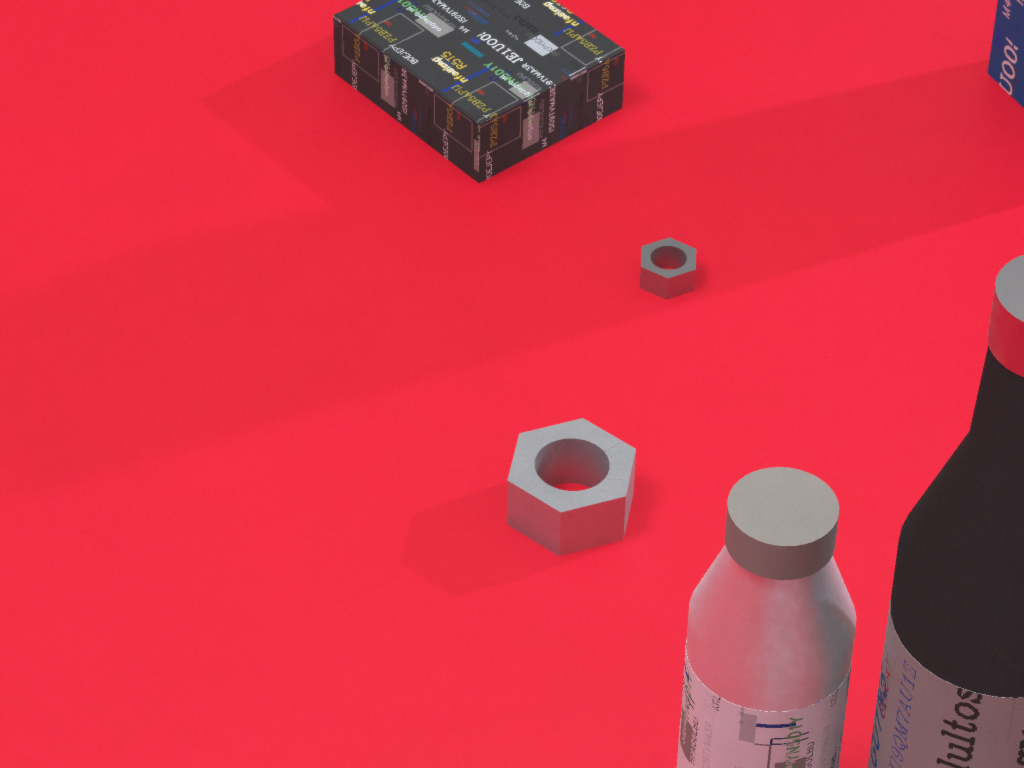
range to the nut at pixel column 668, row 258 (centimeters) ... 116.5
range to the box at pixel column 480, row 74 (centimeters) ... 120.1
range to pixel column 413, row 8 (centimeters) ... 123.0
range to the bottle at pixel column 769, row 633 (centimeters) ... 89.0
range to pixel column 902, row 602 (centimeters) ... 87.4
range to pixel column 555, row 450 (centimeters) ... 107.5
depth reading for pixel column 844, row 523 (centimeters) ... 107.5
